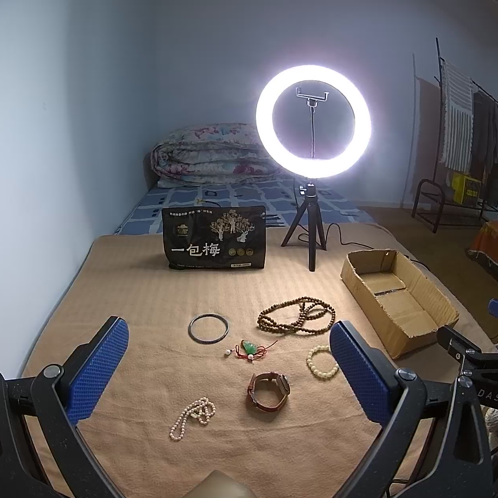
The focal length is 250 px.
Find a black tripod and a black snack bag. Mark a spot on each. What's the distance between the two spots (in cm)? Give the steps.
Black tripod: pixel (315, 221), depth ≈ 55.7 cm
Black snack bag: pixel (216, 237), depth ≈ 55.4 cm
Difference in the image plane ≈ 23.9 cm
Depth difference = 55.7 − 55.4 = 0.3 cm
Straight-line distance = √(difference in the image plane² + depth difference²) = √(23.9² + 0.3²) = 23.9 cm
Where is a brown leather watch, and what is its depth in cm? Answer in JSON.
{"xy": [281, 381], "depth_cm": 30.0}
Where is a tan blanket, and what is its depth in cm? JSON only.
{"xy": [295, 454], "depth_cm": 21.4}
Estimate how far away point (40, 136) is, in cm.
37.6
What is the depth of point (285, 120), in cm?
46.4
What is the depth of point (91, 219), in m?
0.656
